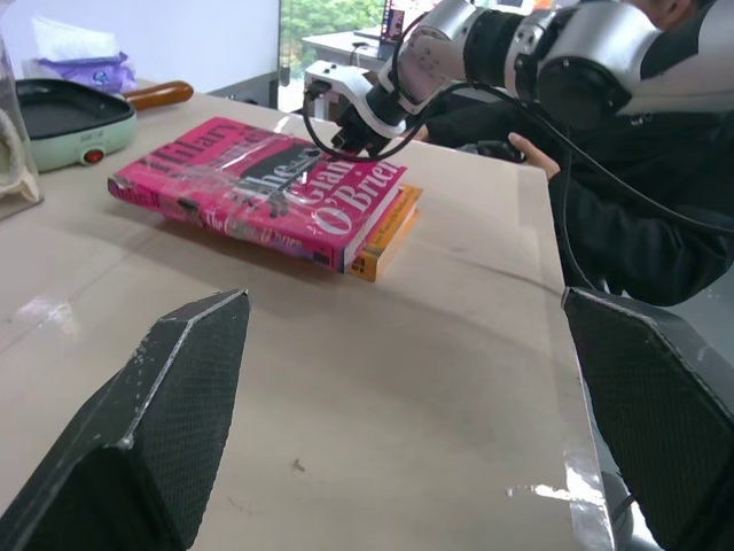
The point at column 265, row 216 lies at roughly 0.378 m from the camera.
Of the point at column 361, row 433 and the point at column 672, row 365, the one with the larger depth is the point at column 361, row 433.
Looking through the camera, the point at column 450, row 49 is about 0.373 m away.
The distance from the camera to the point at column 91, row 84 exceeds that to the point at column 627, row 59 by 0.374 m.
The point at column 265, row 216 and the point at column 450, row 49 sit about 0.207 m from each other.
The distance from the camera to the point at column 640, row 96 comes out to 0.301 m.
